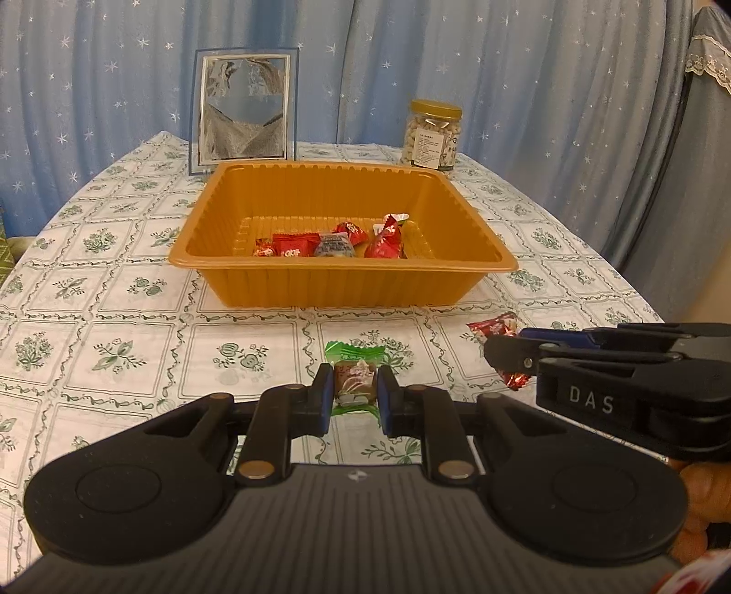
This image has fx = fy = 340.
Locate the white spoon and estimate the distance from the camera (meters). Not in frame.
Estimate how far from the lens pixel (142,160) is. A rough figure will do. 0.54 m.
Depth of pixel (119,379) from the viewer? A rough figure will do. 0.20 m.
Estimate the camera's range to the orange tray at (342,283). A rough figure will do. 0.26 m.
